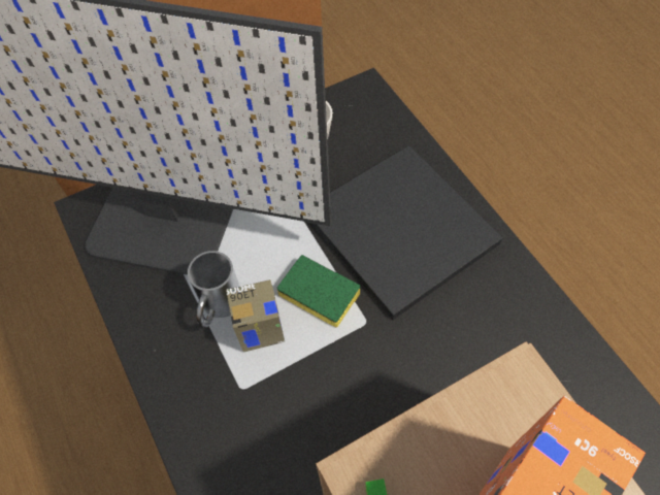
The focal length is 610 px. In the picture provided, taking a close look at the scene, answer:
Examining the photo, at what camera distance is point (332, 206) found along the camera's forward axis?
105.0 cm

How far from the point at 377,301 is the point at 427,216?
17.7cm

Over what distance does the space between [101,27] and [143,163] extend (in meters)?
0.25

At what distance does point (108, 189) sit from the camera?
1108 millimetres

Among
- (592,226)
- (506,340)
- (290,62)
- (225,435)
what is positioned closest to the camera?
(290,62)

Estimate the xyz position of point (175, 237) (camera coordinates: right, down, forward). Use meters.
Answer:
(-0.259, -0.017, 1.040)

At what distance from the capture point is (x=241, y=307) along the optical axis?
2.868ft

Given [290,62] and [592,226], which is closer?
[290,62]

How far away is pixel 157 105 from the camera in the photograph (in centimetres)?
78.1

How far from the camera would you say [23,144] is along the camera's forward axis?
93.6 centimetres

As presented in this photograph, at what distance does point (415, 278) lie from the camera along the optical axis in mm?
975

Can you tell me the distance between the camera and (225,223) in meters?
1.05

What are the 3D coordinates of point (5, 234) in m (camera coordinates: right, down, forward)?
(-1.104, -0.044, 2.136)

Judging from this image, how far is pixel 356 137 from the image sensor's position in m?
1.15

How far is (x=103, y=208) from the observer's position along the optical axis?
42.26 inches

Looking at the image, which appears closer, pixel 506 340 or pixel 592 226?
pixel 506 340

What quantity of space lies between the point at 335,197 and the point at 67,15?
1.665 ft

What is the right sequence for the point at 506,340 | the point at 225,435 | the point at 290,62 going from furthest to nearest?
the point at 506,340
the point at 225,435
the point at 290,62

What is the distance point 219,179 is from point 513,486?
623mm

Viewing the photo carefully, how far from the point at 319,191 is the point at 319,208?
4.5 centimetres

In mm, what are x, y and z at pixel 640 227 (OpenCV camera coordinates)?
(1084, -70, 2081)

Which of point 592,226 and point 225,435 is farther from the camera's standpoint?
point 592,226

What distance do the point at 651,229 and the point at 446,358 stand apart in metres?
1.50
